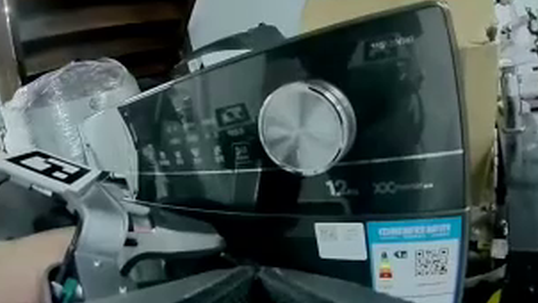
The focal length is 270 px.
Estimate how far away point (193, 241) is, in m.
0.20
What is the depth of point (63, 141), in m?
0.80
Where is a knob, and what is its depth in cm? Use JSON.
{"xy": [305, 129], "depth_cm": 17.2}
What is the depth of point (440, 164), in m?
0.15
